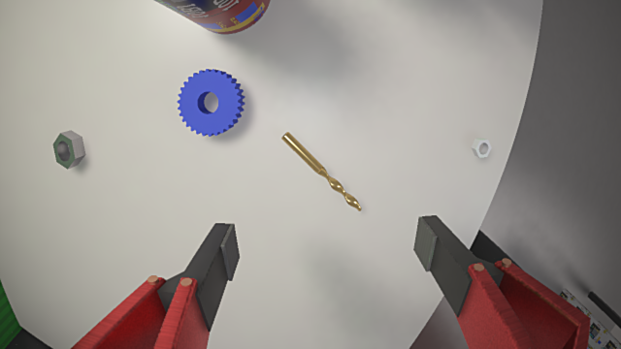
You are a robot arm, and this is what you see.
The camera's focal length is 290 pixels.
Compared with the fingertips, the surface at column 266, row 203 sits off to the side by 4.6 centimetres to the left.
Compared with the fingertips, the gear seen at column 197, row 102 sits off to the side by 9.4 centimetres to the left.
Compared with the fingertips, the nut seen at column 64, row 150 sits off to the side by 26.0 centimetres to the left.
Compared with the fingertips, the nut seen at column 485, row 147 sits off to the side by 15.2 centimetres to the right.
Compared with the fingertips, the surface at column 14, row 161 sits off to the side by 38.5 centimetres to the left.
